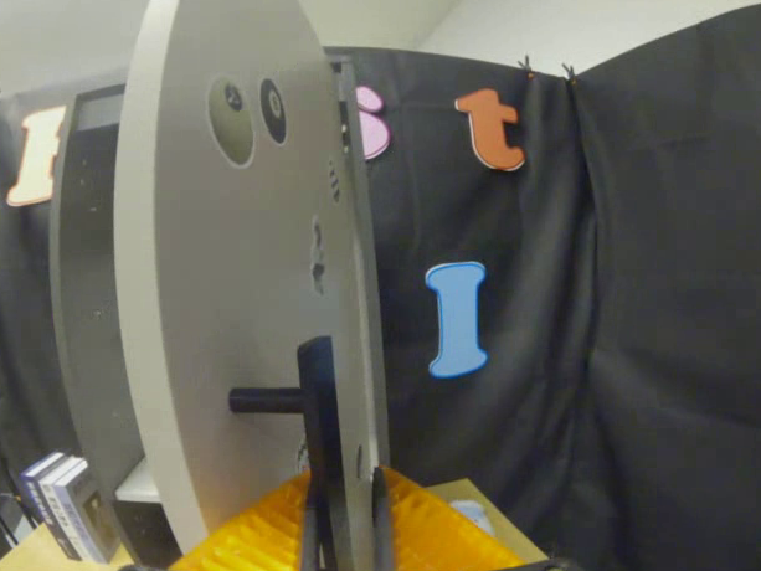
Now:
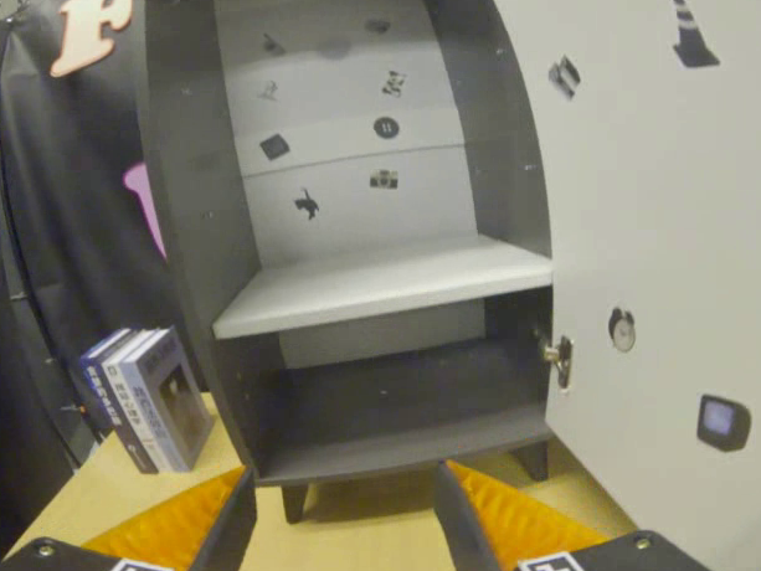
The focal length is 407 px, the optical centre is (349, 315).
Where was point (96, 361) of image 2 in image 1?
[34, 479]
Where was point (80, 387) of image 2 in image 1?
[17, 482]
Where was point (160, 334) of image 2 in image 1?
[84, 464]
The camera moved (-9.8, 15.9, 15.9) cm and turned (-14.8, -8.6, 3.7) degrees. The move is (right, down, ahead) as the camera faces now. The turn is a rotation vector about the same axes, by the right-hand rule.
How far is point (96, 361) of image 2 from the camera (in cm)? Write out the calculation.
In image 1: (34, 479)
Lens distortion: too large to triangulate
Depth ≈ 55.2 cm
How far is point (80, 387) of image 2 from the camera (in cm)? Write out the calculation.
In image 1: (17, 482)
Lens distortion: too large to triangulate
Depth ≈ 84.4 cm
